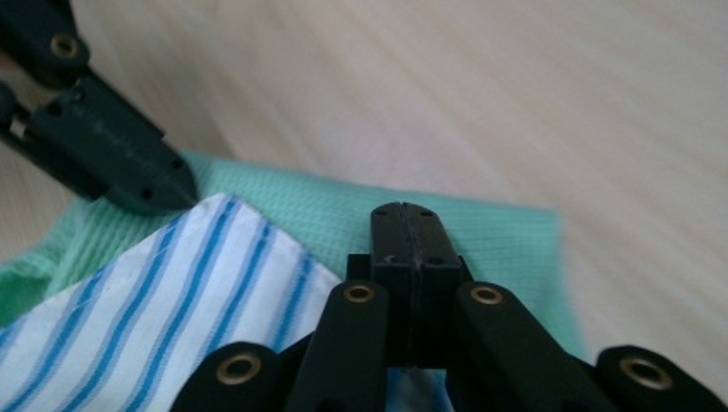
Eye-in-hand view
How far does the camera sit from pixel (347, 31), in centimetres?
The depth is 17.3cm.
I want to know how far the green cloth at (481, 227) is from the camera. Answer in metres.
Estimated at 0.118m.
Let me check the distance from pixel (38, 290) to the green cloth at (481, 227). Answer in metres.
About 0.139m apart.
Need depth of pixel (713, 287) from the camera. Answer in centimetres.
Around 12.0cm.
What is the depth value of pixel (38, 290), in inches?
Estimated at 4.5in.
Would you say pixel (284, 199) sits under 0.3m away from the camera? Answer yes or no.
Yes.
